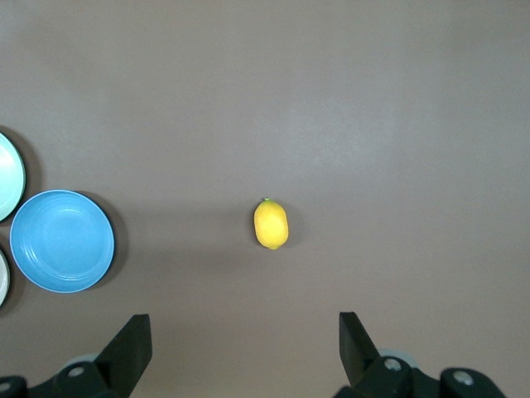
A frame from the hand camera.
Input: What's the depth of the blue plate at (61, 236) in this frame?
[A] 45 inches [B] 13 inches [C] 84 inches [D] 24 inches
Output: [D]
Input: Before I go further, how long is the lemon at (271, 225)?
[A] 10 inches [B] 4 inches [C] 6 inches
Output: [B]
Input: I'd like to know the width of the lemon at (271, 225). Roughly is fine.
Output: 2 inches
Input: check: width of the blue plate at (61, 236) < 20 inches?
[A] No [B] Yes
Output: [B]
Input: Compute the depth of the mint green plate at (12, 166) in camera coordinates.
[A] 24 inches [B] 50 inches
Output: [A]
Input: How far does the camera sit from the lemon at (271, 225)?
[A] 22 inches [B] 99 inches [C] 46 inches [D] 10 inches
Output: [A]
